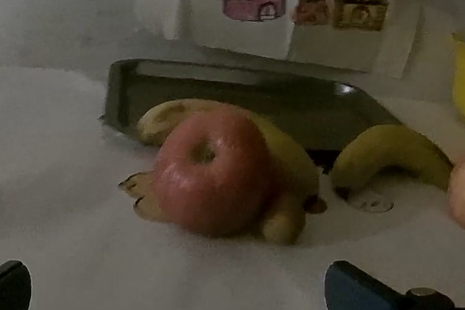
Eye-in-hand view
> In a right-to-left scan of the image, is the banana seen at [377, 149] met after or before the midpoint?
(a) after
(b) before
(b)
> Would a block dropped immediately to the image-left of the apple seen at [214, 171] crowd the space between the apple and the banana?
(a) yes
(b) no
(b)
